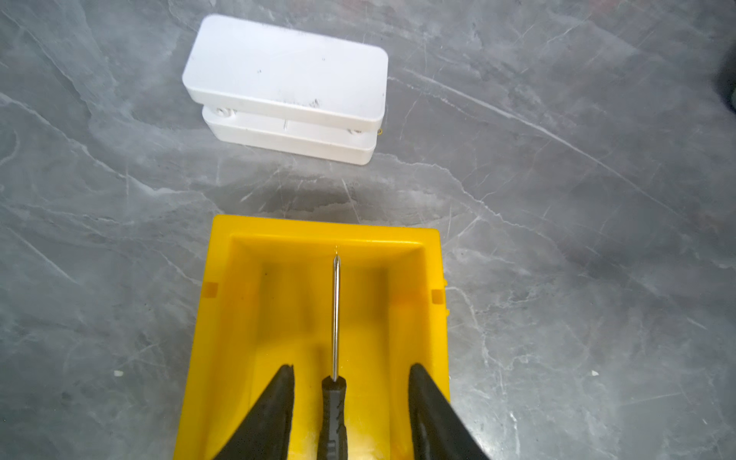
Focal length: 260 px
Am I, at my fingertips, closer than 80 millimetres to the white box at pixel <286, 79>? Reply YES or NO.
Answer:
NO
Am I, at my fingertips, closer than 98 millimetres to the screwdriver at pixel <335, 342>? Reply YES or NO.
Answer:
YES
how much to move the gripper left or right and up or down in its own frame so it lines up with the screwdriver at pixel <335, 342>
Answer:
10 millimetres left and 49 millimetres down
